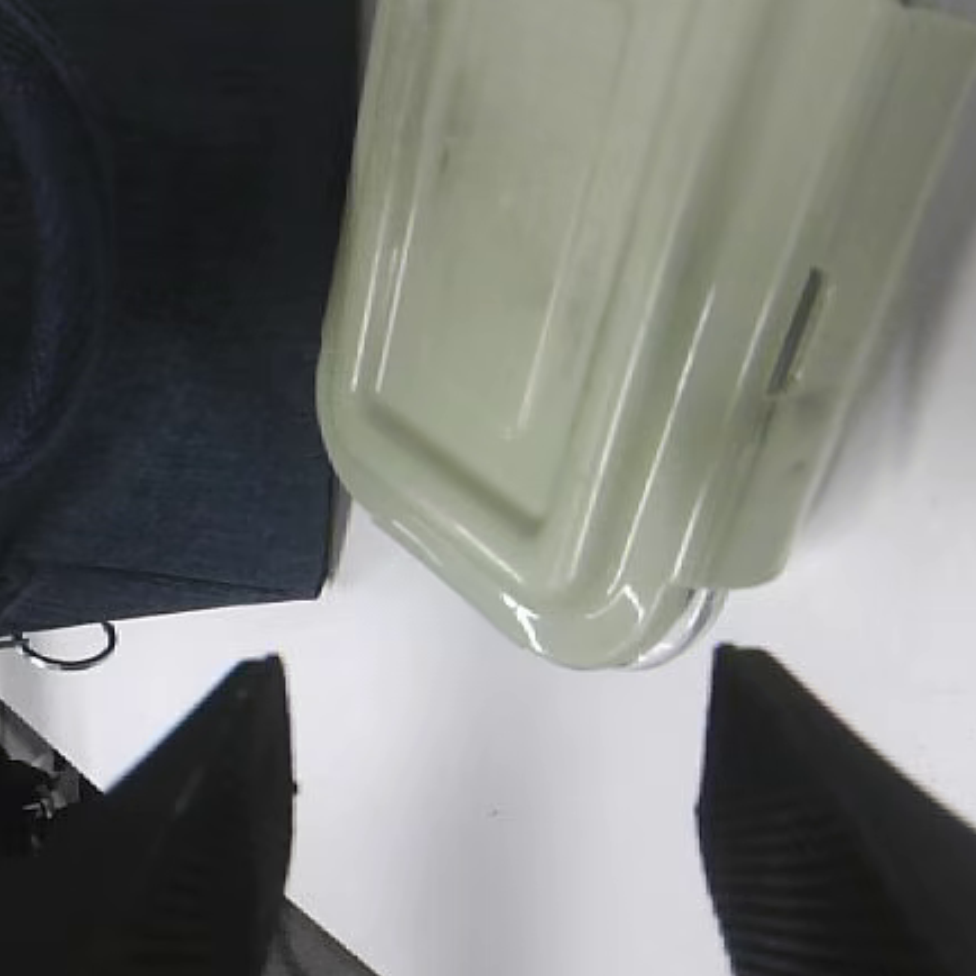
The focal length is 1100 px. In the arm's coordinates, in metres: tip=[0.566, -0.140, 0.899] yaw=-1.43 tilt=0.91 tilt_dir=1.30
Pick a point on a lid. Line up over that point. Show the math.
Lid: at (637, 205)
Where the gripper would land: (968, 590)
Offset right in the picture ≈ -0.023 m
Offset up in the picture ≈ 0.064 m
Picture right, in the arm's axes = (cos(yaw), sin(yaw)) = (cos(-1.43), sin(-1.43)) = (0.140, -0.990)
Picture up, in the arm's axes = (-sin(yaw), cos(yaw)) = (0.990, 0.140)
Move = offset right * picture right + offset up * picture up = -0.023 * (0.140, -0.990) + 0.064 * (0.990, 0.140) = (0.060, 0.032) m
Goal = tip + move = (0.566, -0.140) + (0.060, 0.032) = (0.626, -0.108) m
Distance to move = sqrt(0.060^2 + 0.032^2) = 0.068 m
Lined up before moving (within 0.02 m)? 0.068 >= 0.02, so no
